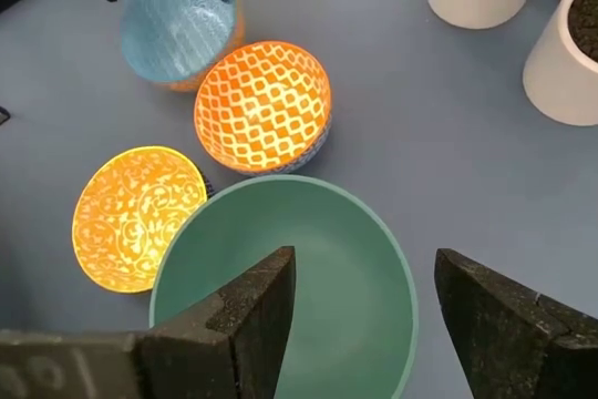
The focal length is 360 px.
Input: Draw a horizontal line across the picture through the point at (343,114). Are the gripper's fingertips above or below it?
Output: below
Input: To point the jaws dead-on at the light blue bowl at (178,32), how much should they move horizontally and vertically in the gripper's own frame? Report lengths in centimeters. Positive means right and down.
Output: [-16.9, -9.1]
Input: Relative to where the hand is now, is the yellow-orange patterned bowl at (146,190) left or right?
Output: left
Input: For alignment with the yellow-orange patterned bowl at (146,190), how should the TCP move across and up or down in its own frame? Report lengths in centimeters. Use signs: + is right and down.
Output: [-18.6, 5.1]
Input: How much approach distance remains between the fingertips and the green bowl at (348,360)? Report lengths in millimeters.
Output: 80
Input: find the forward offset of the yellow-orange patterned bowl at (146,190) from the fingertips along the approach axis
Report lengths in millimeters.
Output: 218
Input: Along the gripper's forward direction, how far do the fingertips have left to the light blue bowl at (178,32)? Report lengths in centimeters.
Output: 30.2
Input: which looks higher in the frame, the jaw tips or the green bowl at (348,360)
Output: the jaw tips
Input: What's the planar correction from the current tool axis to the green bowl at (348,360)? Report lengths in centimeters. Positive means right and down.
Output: [-0.1, 11.9]
